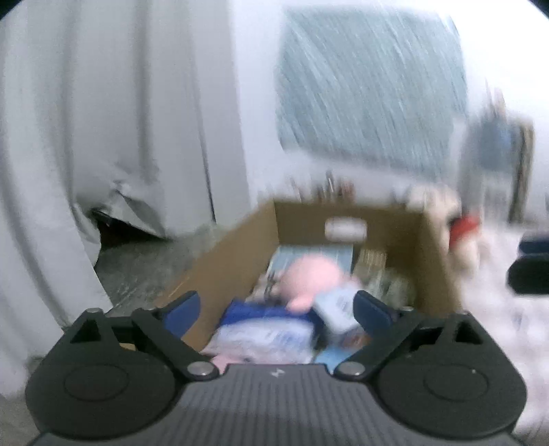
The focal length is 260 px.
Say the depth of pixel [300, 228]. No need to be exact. approx. 20 inches
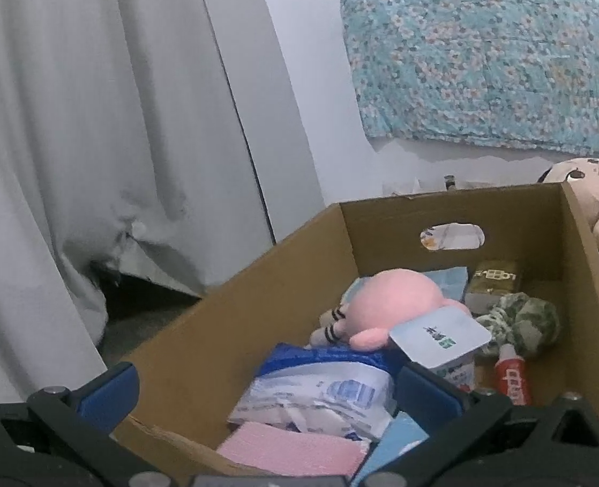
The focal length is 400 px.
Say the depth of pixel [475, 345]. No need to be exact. approx. 10 inches
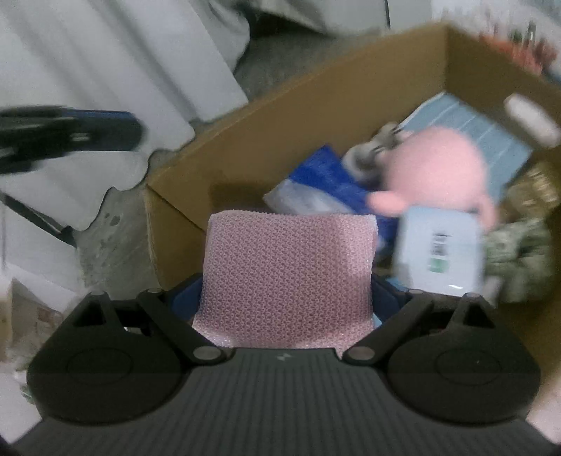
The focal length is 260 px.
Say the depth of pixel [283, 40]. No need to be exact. approx. 51 inches
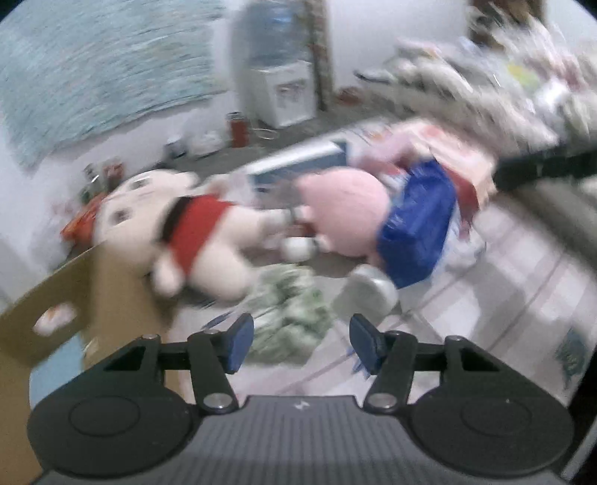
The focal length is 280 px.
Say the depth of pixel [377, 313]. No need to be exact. approx. 10 inches
